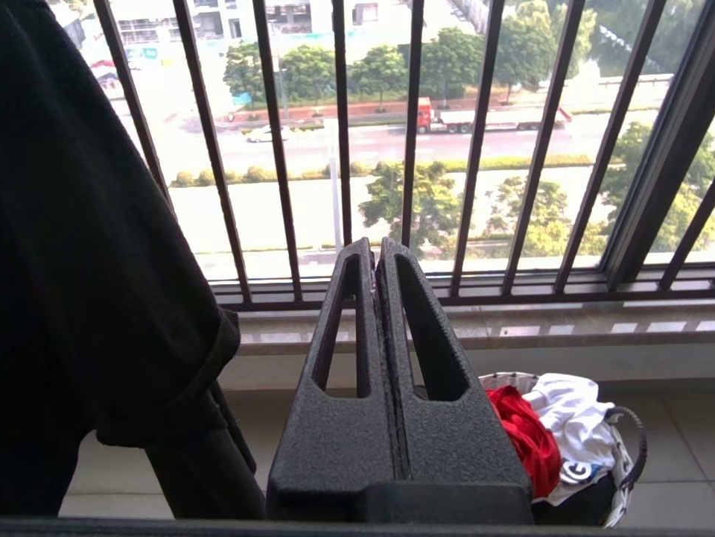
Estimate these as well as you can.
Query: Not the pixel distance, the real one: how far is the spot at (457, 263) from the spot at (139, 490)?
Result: 94.8 centimeters
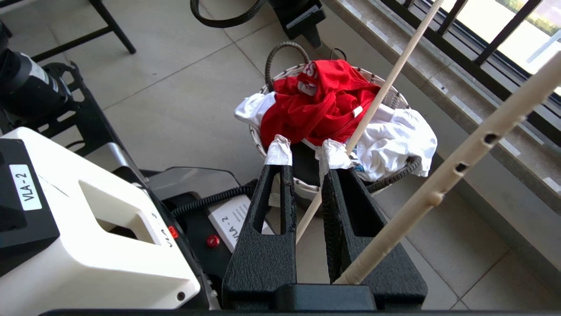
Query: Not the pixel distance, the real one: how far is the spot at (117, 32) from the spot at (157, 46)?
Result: 15.2 centimeters
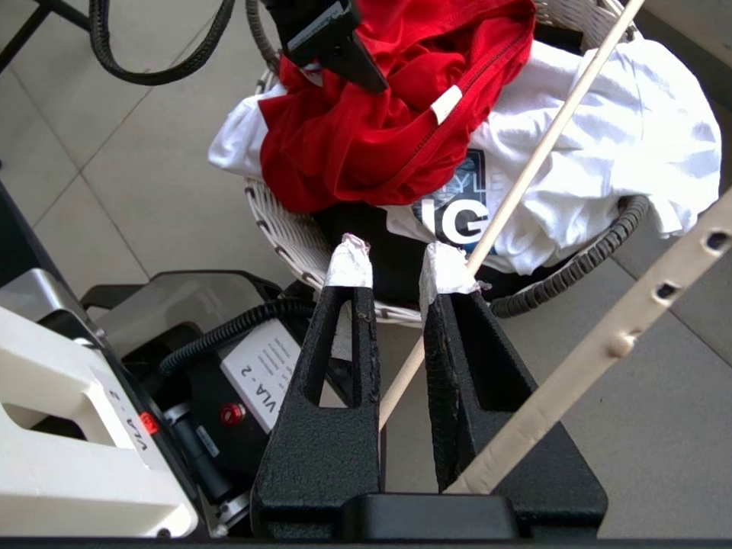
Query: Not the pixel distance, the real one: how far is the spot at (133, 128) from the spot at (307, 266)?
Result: 75.1 centimeters
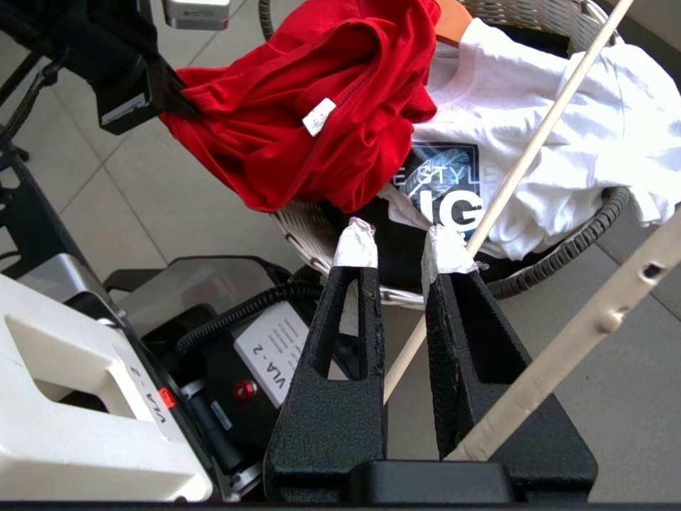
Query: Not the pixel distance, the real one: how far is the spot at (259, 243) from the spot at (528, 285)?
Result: 64.3 centimeters
